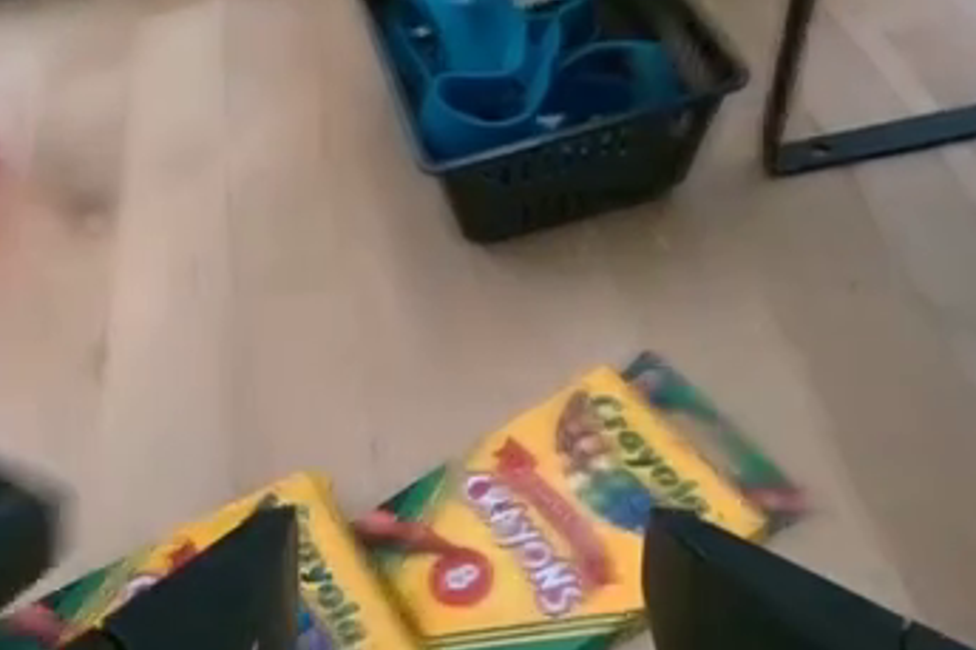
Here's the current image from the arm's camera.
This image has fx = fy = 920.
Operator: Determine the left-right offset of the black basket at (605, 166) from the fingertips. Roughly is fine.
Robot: 0.06 m right
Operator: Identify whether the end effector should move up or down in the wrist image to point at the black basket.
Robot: up
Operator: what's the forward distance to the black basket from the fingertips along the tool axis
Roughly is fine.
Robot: 0.23 m
